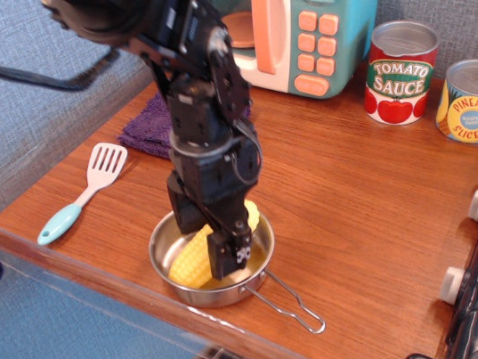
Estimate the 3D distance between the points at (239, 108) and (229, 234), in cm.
8.3
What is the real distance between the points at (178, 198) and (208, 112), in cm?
10.6
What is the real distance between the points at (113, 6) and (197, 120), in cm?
11.7
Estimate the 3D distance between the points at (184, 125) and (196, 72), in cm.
5.1
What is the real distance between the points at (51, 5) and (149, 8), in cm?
5.2
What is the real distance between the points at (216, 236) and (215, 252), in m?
0.011
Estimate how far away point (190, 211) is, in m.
0.420
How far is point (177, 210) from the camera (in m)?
0.411
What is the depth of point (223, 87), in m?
0.303
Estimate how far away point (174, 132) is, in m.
0.336
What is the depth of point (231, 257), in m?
0.391
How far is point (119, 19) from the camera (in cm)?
21.4
